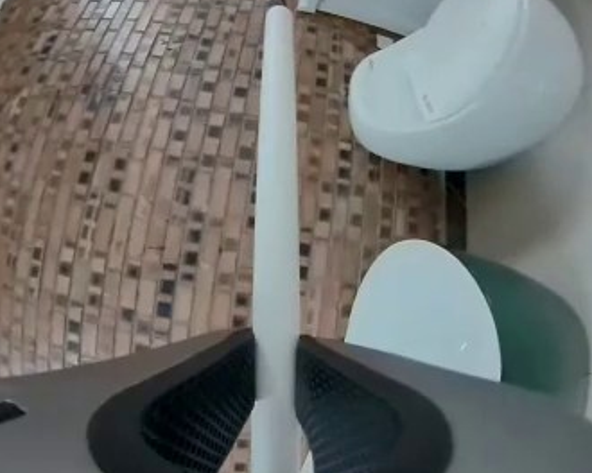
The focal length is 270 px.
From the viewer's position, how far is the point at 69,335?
2.428ft

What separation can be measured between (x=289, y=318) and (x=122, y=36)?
1.317m

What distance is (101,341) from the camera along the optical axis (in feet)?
2.515

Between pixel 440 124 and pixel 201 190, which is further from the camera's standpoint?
pixel 201 190

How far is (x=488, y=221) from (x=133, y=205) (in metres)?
1.312

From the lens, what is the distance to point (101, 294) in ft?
2.549

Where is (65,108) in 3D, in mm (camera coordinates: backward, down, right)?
(-761, -465, -881)

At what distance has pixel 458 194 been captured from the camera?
3.531ft

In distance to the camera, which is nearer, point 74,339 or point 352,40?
point 74,339

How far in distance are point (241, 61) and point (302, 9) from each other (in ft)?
1.428

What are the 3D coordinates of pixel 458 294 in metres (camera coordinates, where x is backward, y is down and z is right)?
(-0.477, 0.116, 0.307)

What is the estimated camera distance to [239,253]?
88.8 cm

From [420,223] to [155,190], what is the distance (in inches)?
39.59

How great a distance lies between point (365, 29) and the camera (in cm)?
106.9

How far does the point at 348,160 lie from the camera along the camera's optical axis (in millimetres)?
997

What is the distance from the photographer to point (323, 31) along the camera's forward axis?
1019 mm

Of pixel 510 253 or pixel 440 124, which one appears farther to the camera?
pixel 510 253

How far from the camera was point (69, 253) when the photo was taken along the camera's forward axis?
0.756 meters

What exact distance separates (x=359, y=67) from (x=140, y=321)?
1.147 metres

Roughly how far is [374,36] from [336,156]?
70.0 cm

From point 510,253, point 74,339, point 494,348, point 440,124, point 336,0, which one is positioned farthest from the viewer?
point 336,0

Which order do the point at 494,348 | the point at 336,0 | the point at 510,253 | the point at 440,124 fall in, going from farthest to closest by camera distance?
the point at 336,0
the point at 510,253
the point at 440,124
the point at 494,348

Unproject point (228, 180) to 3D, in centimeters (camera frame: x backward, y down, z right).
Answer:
(-89.4, -19.1, -23.0)
